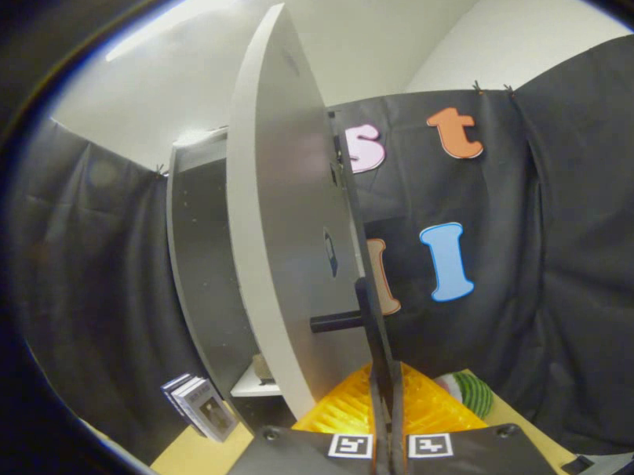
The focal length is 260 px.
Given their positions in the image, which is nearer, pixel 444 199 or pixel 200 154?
pixel 200 154

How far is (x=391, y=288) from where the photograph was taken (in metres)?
0.90

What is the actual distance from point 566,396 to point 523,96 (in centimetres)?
159.8

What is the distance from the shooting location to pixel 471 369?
807 mm

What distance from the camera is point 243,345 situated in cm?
64.7

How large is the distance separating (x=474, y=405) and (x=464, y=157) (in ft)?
3.25

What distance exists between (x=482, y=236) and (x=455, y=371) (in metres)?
0.67

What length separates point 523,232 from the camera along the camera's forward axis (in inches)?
29.44

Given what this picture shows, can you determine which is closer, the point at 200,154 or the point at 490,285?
the point at 200,154

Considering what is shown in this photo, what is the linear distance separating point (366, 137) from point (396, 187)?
10.46 inches

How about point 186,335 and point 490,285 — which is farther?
point 186,335

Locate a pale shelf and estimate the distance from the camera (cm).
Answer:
[250,388], 46.8 cm

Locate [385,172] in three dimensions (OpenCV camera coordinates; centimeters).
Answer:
(24.3, -28.2, 91.2)

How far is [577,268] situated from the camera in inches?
21.09

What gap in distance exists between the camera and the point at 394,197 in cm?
90.3

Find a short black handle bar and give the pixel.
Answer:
[333,323]

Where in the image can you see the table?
(198, 460)

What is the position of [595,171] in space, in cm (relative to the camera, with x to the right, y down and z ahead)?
(84.7, -29.9, 43.0)

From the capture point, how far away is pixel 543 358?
677 millimetres

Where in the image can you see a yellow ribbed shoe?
[347,411]

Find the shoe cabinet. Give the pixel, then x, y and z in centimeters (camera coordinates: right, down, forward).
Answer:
[202, 261], at (-28.4, 5.7, 58.1)

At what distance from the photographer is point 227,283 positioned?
2.293ft
